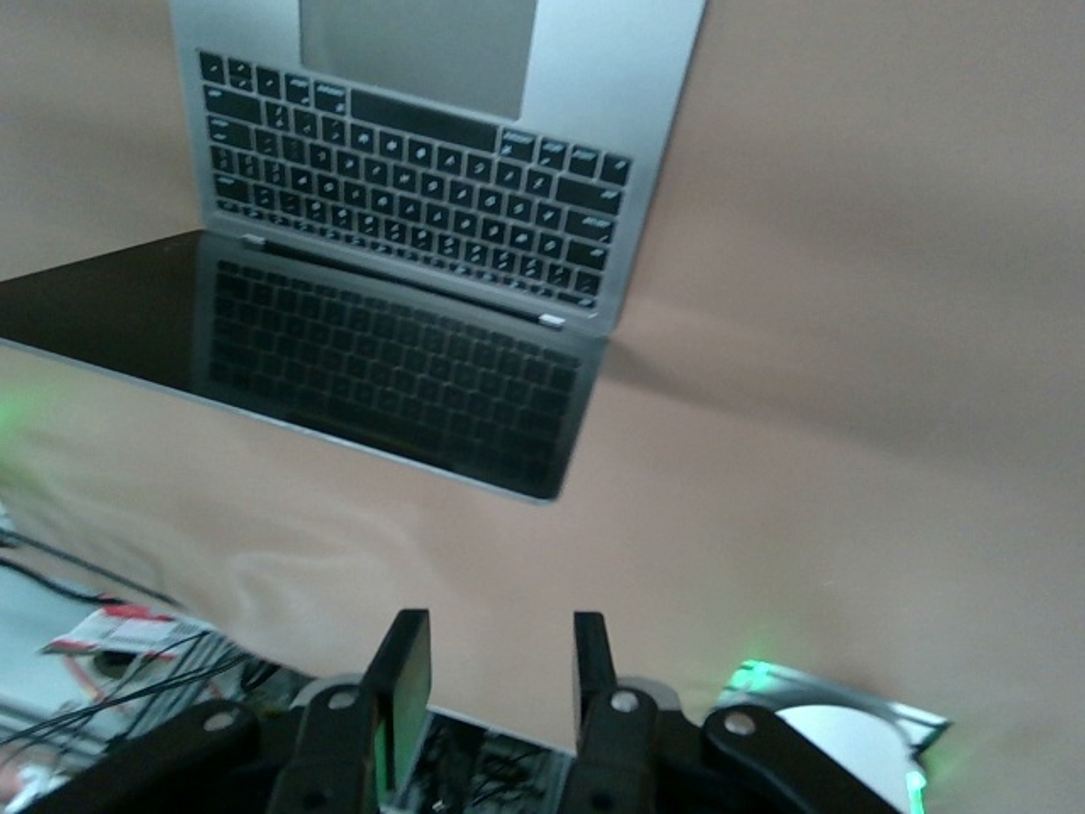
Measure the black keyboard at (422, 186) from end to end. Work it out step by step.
Physical size ≈ 26.9 cm
Endpoints: (208, 134), (613, 234)
Size in the image = √((613 - 208)² + (234 - 134)²) = 417 px
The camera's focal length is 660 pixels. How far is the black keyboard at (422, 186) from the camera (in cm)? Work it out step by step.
Distance = focal length × physical size / size in the image = 660 × 26.9 / 417 = 42.6 cm
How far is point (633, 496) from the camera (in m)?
0.526
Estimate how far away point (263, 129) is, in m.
0.411
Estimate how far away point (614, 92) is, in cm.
35.8
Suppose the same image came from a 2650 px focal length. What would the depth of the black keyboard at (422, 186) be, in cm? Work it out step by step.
Distance = focal length × physical size / size in the image = 2650 × 26.9 / 417 = 170.9 cm
